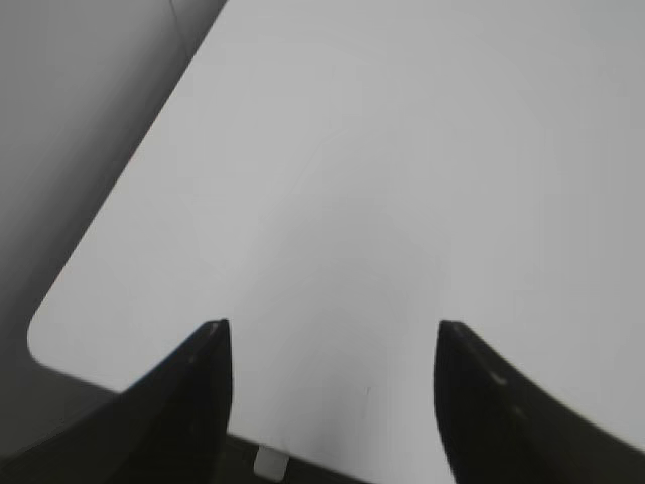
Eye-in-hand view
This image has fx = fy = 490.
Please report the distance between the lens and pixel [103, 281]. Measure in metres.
0.365
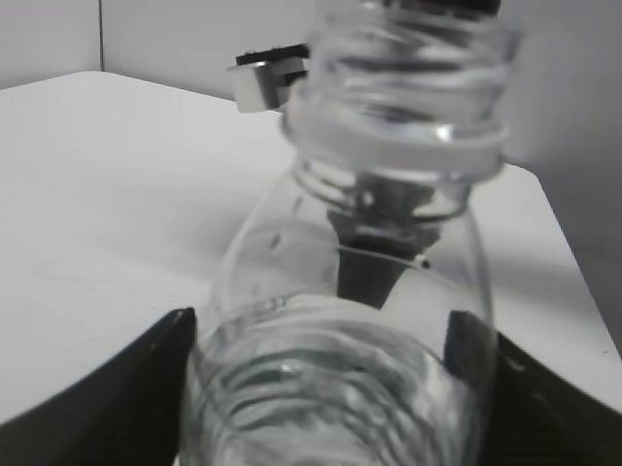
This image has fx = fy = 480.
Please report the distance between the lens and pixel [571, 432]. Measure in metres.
0.069
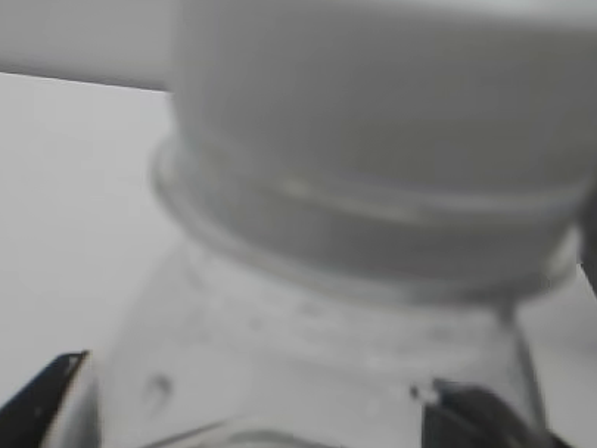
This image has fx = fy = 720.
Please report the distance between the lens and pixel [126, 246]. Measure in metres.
0.370
